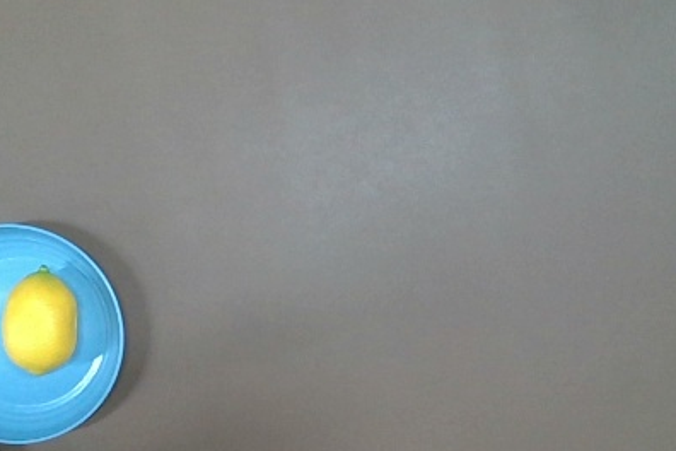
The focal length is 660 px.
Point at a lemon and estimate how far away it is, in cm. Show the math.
Location: (43, 310)
Endpoints: (39, 269), (39, 374)
Apparent span = 374 - 269 = 105 px
Physical span: about 9.1 cm
Distance = focal length * physical span / apparent span = 660 * 9.1 / 105 = 57.2 cm
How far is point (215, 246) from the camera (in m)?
0.606
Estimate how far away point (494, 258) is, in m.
0.611
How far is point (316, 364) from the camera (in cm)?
61.8
